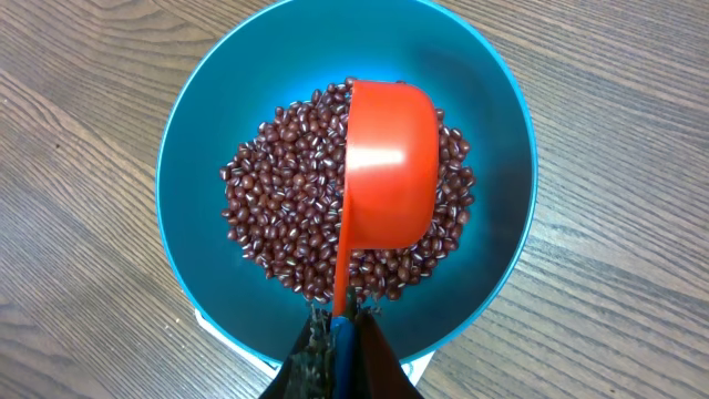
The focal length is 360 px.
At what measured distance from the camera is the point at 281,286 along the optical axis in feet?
0.648

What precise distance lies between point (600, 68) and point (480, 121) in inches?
4.86

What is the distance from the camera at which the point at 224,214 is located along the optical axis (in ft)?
0.652

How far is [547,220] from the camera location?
226mm

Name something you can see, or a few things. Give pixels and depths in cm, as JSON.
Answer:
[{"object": "scoop", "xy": [388, 166], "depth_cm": 10.9}, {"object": "bowl", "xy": [487, 111], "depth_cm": 16.3}]

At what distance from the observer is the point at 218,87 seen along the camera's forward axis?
18.4cm

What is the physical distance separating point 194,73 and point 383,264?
134 mm

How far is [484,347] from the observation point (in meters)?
0.225

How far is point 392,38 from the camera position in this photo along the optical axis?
0.181m

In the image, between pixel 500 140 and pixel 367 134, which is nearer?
pixel 367 134

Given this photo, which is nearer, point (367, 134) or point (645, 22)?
point (367, 134)

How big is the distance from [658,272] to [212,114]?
27.0 centimetres

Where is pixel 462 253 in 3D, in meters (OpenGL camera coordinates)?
(0.057, -0.028, -0.183)

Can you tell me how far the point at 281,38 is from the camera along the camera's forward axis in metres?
0.181

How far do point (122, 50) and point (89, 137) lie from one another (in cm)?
8.2

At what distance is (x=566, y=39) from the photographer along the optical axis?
0.237 m

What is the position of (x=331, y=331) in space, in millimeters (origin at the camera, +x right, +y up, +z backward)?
(-4, -29, -77)

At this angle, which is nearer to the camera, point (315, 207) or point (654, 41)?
point (315, 207)
